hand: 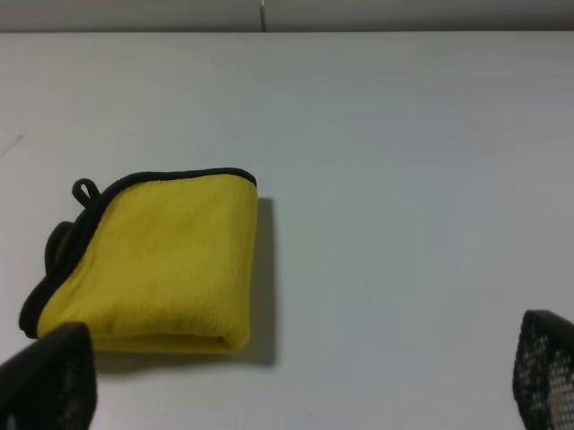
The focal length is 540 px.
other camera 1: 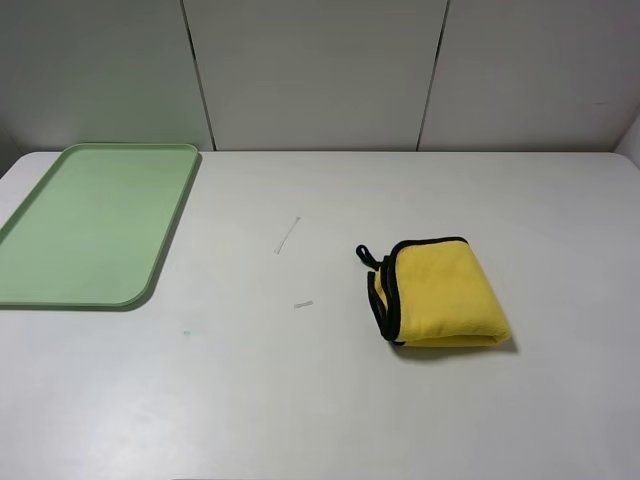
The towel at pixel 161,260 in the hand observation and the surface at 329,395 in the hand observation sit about 0.151 meters from each other.
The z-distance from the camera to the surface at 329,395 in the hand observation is 0.374 meters.
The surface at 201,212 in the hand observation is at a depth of 0.425 meters.
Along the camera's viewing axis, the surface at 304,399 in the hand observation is 0.372 meters out.
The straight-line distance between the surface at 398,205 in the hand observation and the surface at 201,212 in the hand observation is 0.172 meters.
